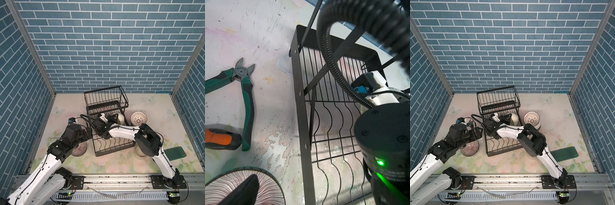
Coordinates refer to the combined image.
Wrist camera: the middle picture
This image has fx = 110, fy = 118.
Estimate how much forward motion is left before the fingertips draw even with the rack near (302,106). Give it in centimetres.
approximately 14.1 centimetres

Looking down the gripper's axis, how far ahead of the tips is the striped bowl near (268,188) in centimetres?
approximately 4.8 centimetres

Gripper aimed at the rack near (302,106), within 3.2 centimetres?
yes

Give the up/down error between the gripper's forward axis and the striped bowl near (268,188), measured in the wrist camera view. Give it in centimetres.
8.8 centimetres down

Estimate how far the striped bowl near (268,188) sits to the left or right of the gripper tips. Give it in centimetres.
6.6 centimetres left

